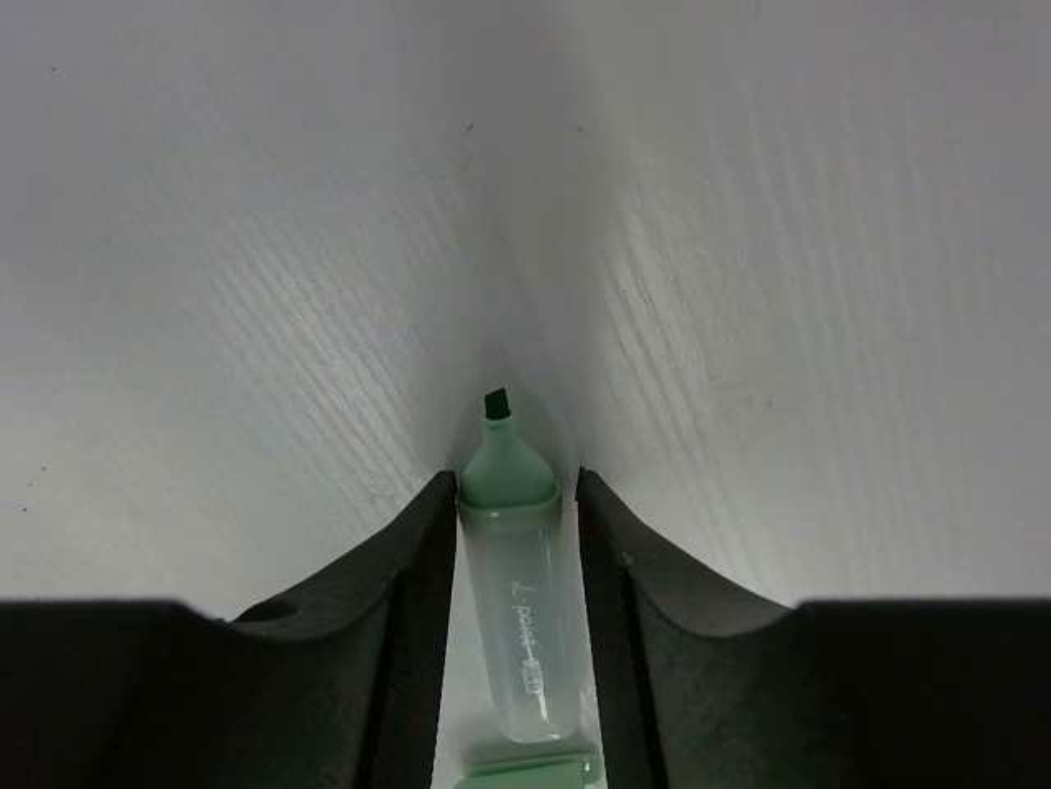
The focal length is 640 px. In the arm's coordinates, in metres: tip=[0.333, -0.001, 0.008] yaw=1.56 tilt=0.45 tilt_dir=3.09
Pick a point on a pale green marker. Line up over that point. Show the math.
Pale green marker: pixel (509, 489)
Spot straight below the gripper: (514, 485)
Error right in the image ≈ -0.001 m
Error up in the image ≈ 0.003 m
Image right, in the arm's axes = (cos(yaw), sin(yaw)) = (cos(1.56), sin(1.56)) = (0.011, 1.000)
Image up, in the arm's axes = (-sin(yaw), cos(yaw)) = (-1.000, 0.011)
Move = error right · image right + error up · image up = -0.001 · (0.011, 1.000) + 0.003 · (-1.000, 0.011) = (-0.003, -0.001) m
Target = tip + move = (0.333, -0.001) + (-0.003, -0.001) = (0.330, -0.002) m
Distance to move = √((-0.003)² + (-0.001)²) = 0.003 m
Lined up before moving (within 0.02 m)? 0.003 < 0.02, so yes
